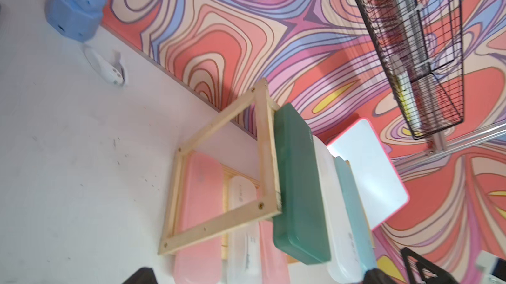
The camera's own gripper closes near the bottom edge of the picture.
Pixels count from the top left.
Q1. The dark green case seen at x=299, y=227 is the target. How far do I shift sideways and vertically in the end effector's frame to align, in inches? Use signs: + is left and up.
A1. -1.4, -2.2

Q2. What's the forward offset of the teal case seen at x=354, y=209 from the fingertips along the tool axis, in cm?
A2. 24.6

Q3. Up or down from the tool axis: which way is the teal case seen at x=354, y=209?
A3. down

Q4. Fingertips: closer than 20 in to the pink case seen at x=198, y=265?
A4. yes

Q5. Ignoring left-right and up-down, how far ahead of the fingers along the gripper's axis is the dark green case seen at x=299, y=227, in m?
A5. 0.091

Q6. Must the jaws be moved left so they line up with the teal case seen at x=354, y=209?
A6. no

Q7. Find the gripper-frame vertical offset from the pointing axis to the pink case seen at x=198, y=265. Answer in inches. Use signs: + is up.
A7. -7.6

